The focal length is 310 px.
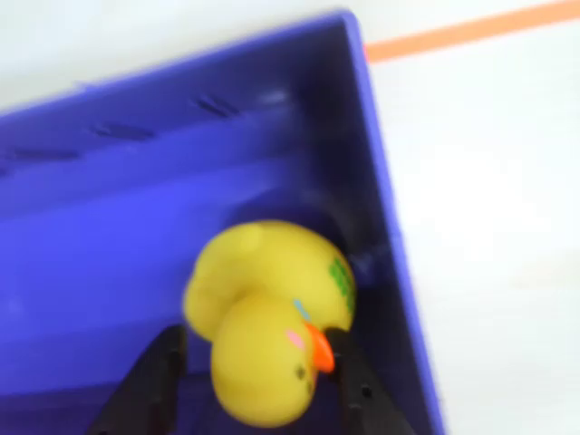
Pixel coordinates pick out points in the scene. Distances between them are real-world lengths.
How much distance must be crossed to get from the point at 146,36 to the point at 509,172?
0.207m

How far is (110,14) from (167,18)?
3.9 cm

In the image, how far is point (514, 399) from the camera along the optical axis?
0.133 m

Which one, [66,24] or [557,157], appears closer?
[557,157]

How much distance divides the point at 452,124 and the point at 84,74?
0.689 ft

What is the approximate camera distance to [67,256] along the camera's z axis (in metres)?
0.189

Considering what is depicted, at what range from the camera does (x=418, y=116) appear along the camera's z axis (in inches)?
6.00

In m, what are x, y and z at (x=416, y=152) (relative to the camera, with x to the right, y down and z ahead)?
(0.073, -0.041, 0.151)

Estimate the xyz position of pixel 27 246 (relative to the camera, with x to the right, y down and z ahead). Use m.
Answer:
(-0.146, 0.005, 0.195)

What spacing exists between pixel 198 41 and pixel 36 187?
0.131 meters

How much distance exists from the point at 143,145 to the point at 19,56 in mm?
117

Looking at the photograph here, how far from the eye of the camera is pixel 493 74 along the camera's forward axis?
0.148 meters

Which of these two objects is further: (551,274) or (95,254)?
(95,254)

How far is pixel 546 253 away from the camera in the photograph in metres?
0.136

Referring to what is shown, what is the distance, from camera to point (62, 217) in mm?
191

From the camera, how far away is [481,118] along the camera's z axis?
14.7 cm

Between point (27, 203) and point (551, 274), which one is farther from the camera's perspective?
point (27, 203)

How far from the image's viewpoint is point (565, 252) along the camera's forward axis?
0.442 feet

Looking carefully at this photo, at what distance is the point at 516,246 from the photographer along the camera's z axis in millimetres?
139

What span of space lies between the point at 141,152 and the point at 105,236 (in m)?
0.053

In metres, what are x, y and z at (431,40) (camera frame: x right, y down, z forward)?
(0.082, -0.097, 0.155)
